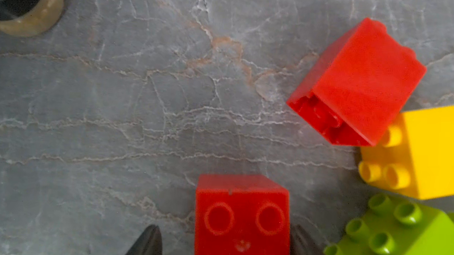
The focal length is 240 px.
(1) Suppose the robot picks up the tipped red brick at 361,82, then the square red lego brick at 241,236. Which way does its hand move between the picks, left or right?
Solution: left
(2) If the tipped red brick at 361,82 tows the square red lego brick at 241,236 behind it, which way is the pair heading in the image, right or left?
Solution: right
